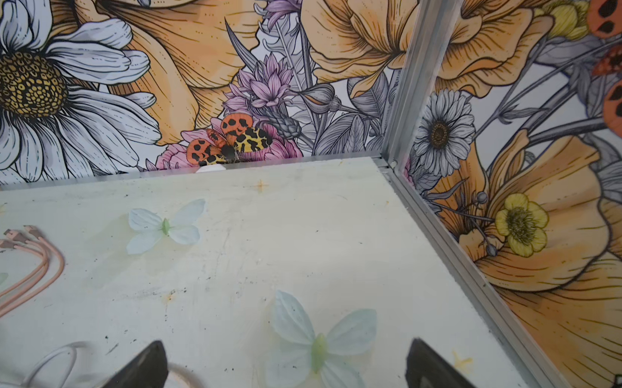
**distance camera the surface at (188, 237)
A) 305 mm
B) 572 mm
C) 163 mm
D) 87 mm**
A)

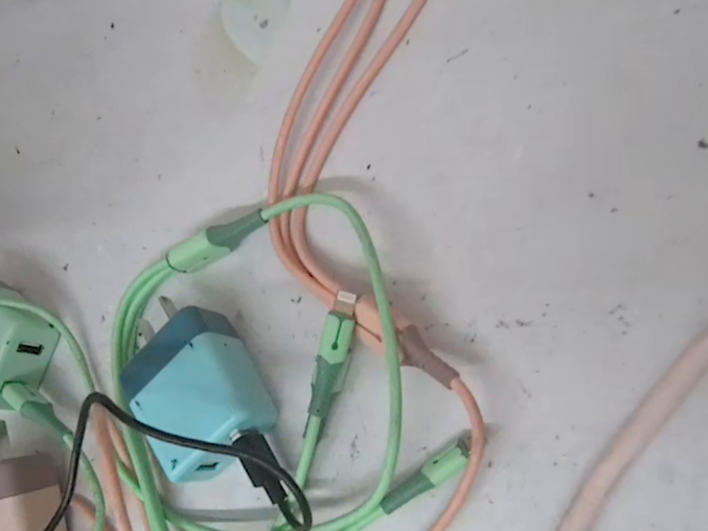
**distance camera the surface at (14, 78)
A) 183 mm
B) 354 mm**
B)

